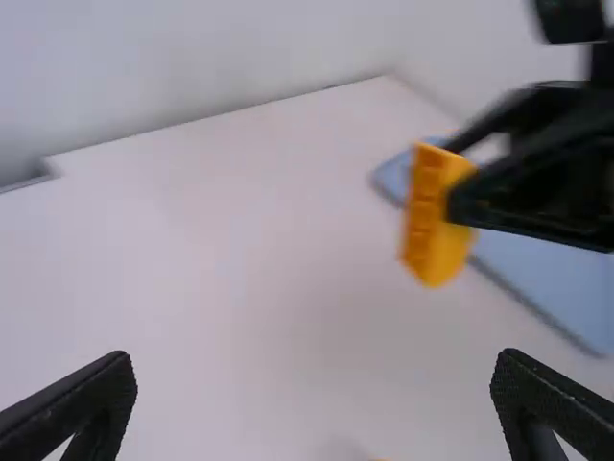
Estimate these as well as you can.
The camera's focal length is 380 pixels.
I need to line up with the yellow block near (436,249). How far sideways, in cm?
=> 5.5 right
Tell me how far into the scene the yellow block sits, measured from the camera. Report lengths in cm. Just the number.
=> 17.2
